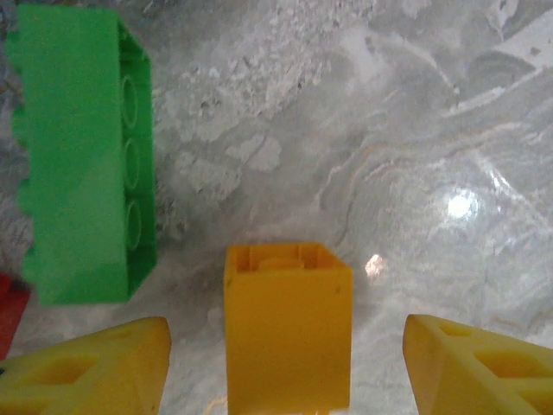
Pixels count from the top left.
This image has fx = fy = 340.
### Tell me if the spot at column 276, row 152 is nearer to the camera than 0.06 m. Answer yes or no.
no

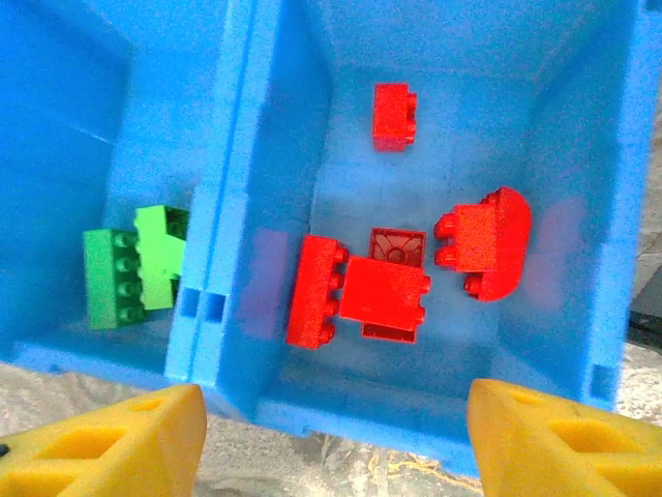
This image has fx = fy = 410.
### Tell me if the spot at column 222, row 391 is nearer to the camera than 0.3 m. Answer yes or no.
yes

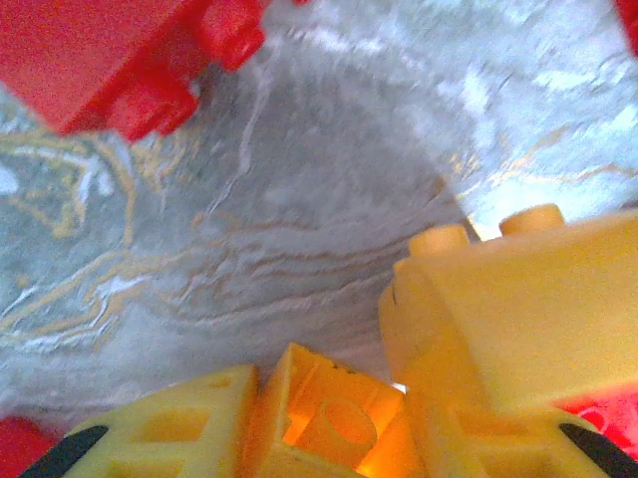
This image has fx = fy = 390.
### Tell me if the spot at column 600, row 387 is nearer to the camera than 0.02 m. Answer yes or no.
no

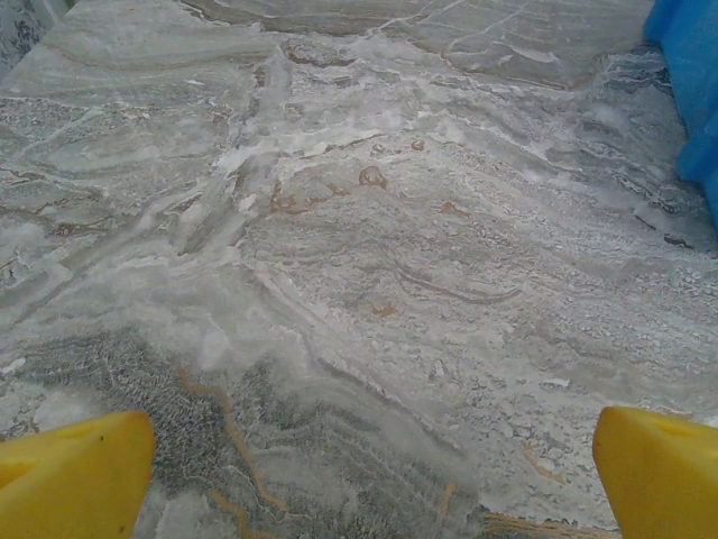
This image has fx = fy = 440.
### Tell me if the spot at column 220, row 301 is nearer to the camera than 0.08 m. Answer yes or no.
no

